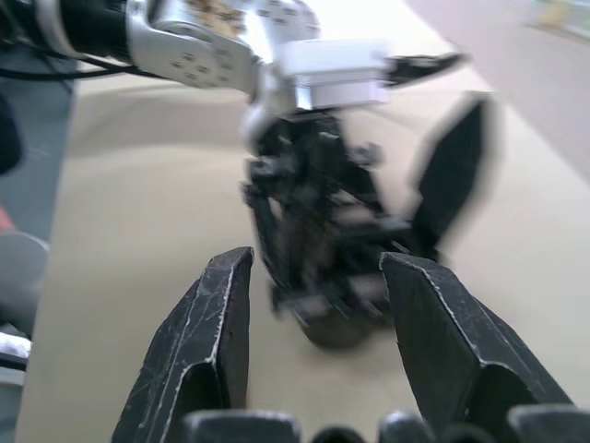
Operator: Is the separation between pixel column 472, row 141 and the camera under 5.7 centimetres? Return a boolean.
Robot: false
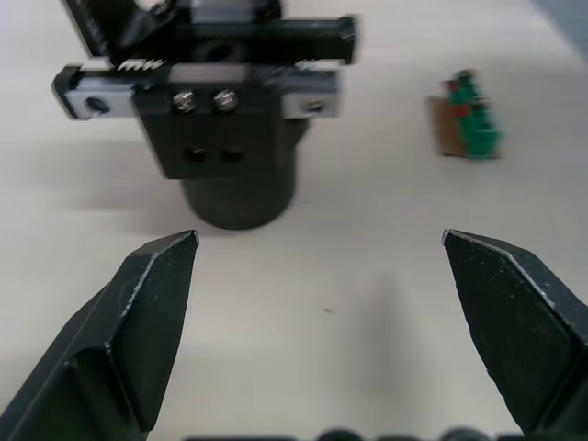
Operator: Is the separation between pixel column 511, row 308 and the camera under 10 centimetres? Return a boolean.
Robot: true
